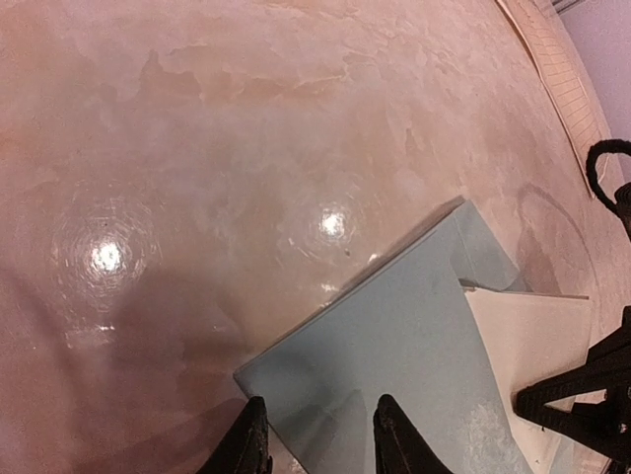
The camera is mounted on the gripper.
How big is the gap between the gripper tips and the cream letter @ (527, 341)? That's about 11.9 cm.
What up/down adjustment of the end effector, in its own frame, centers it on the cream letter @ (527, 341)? Move the gripper 2.5 cm down.
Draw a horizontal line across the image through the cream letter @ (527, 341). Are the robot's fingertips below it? Yes.
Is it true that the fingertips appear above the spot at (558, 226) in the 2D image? No.
